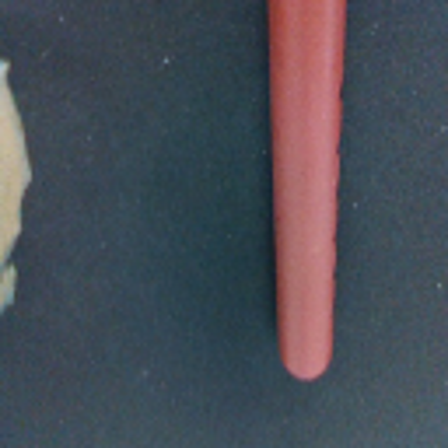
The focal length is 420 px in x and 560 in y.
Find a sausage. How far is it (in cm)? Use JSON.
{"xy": [306, 176], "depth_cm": 11.7}
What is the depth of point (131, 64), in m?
0.12
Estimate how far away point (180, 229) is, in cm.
14.1
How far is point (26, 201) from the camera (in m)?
0.14
